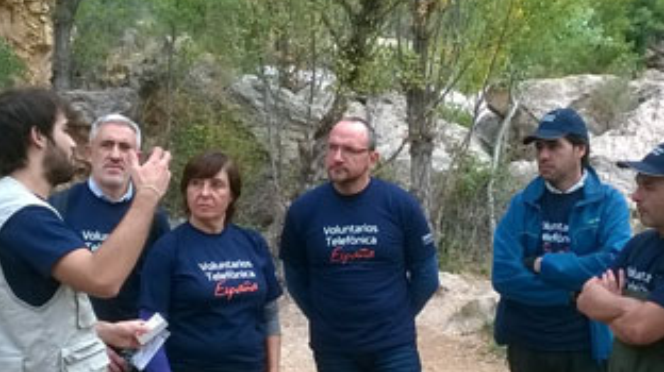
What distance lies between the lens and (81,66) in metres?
19.4

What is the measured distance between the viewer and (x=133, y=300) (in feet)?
11.8

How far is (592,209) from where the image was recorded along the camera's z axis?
11.9ft

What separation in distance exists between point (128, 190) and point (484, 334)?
5466 mm

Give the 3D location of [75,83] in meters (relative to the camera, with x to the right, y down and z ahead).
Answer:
(-4.69, -1.86, 18.89)

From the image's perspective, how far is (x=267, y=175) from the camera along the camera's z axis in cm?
1337

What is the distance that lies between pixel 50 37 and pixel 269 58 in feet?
27.8

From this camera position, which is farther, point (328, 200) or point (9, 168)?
point (328, 200)

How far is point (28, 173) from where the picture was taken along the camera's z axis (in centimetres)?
257

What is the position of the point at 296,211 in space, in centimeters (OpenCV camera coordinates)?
(-13, 10, 376)

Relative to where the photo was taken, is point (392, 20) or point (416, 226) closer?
point (416, 226)

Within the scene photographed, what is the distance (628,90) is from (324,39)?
27.4 ft

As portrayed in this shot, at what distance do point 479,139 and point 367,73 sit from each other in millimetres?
5716

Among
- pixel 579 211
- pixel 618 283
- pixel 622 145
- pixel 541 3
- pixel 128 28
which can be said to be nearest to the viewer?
pixel 618 283

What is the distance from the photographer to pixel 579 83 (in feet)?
61.0

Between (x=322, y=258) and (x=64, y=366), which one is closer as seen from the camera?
(x=64, y=366)

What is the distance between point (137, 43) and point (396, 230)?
18.5 metres

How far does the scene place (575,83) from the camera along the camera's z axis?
61.2ft

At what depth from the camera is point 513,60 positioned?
12.2m

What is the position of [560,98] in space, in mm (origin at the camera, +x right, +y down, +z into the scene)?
(4155, -1583, 18239)

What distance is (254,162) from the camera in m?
13.6

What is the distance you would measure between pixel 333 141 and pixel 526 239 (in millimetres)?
806

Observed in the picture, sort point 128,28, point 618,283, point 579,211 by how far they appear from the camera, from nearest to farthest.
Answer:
point 618,283
point 579,211
point 128,28
